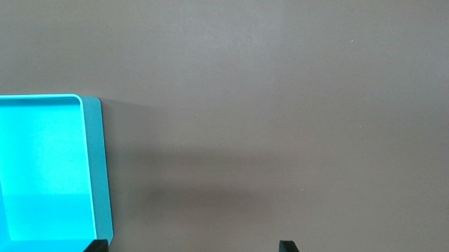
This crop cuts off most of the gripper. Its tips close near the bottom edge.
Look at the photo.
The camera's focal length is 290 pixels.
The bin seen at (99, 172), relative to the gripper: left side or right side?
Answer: left
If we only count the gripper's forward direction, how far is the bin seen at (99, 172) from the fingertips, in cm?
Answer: 36.9
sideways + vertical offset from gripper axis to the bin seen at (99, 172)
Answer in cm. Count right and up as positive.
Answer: -20.3, -3.4
